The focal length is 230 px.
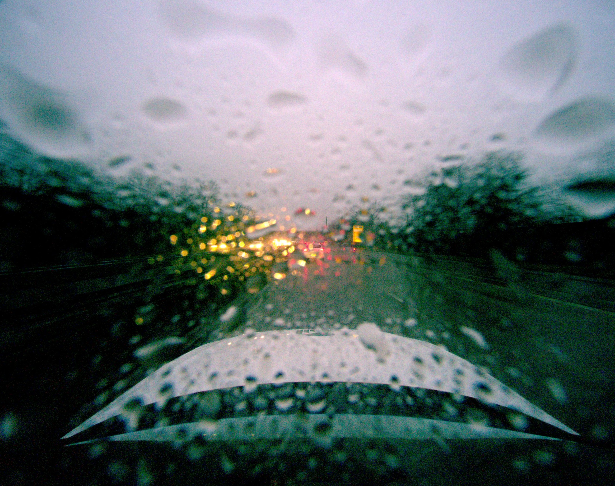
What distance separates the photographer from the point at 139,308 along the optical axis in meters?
3.61

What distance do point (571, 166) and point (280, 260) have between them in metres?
22.4

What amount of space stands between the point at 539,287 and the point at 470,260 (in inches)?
453

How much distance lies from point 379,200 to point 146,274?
58.9 metres

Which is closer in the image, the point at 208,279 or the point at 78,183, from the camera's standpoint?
the point at 208,279

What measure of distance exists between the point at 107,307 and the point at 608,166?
25.6m

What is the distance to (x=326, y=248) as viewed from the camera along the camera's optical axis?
18.0 m

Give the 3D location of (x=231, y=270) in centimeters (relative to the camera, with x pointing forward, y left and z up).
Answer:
(781, 271, -98)

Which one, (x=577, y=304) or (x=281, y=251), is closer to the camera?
(x=577, y=304)

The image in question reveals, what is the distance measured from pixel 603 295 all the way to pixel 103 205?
106 feet

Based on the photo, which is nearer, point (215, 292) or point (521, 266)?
point (215, 292)

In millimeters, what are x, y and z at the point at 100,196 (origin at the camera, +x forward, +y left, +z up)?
(21532, 19734, 4211)

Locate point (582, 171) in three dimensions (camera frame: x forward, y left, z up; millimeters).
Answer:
(15984, -18777, 4775)

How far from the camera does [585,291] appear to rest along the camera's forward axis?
695cm

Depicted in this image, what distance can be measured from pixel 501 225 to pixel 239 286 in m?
25.3

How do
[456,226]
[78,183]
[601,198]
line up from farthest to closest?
1. [456,226]
2. [78,183]
3. [601,198]

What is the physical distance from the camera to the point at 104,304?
3191mm

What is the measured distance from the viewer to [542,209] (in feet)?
62.3

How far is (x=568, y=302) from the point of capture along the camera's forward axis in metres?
5.70

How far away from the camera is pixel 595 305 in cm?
552

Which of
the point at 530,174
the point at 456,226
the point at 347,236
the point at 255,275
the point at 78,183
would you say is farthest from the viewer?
the point at 347,236

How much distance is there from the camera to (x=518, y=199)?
22.3 meters

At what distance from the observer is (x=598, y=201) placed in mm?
15274
